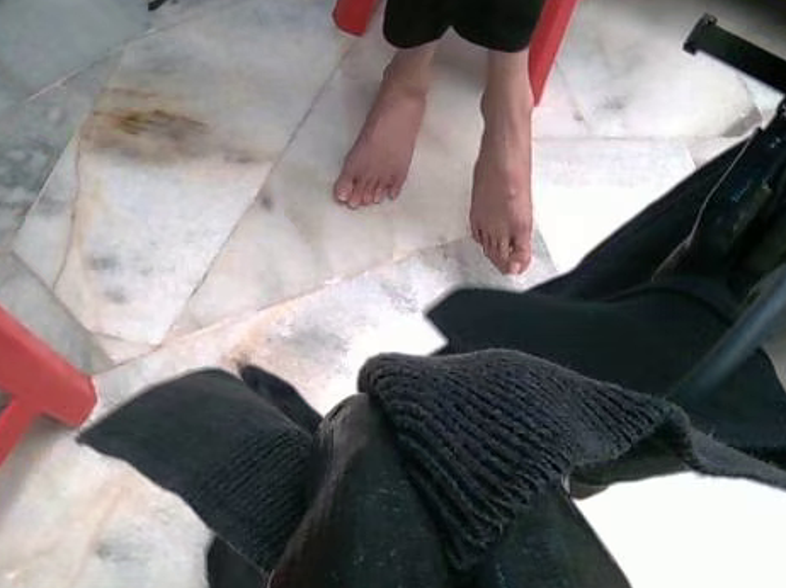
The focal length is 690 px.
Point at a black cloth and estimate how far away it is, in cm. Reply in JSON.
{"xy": [492, 5], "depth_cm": 69.3}
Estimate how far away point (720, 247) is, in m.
0.222
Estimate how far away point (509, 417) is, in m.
0.069
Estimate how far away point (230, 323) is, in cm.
79.4
